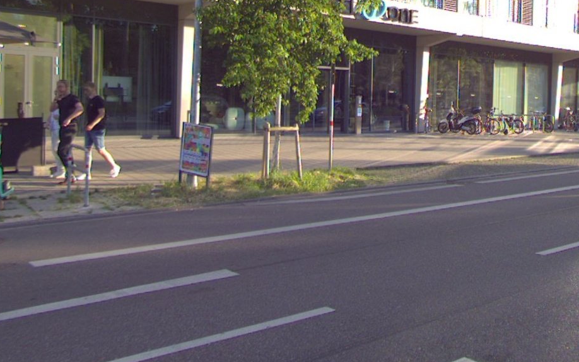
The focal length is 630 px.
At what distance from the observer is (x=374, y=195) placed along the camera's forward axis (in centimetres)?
1153

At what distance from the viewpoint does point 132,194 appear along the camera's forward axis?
10.9 meters

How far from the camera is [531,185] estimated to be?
12939mm

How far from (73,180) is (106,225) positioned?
332 cm

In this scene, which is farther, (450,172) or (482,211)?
(450,172)

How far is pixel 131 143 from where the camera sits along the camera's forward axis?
18.1 metres

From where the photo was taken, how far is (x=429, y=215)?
9.15m

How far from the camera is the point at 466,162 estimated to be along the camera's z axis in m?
16.9

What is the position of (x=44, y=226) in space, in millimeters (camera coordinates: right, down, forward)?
(-3256, 556, 8835)

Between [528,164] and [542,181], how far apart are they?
376 cm

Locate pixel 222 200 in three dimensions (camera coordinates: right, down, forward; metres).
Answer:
(-1.09, 0.30, 10.74)

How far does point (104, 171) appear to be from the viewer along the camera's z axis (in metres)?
13.1

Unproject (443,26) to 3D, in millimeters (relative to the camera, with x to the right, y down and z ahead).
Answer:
(6296, -6046, 24633)

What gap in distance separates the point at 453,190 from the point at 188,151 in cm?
514

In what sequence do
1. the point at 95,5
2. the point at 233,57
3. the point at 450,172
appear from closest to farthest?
the point at 233,57 → the point at 450,172 → the point at 95,5

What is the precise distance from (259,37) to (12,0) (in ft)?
31.3

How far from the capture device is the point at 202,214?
31.2ft

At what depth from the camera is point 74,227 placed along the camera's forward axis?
870cm

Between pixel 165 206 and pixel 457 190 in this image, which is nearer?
pixel 165 206

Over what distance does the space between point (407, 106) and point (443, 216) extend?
19285 millimetres

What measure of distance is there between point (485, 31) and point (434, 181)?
49.2 feet

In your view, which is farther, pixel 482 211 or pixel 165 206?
pixel 165 206

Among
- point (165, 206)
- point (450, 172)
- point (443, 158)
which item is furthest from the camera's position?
point (443, 158)
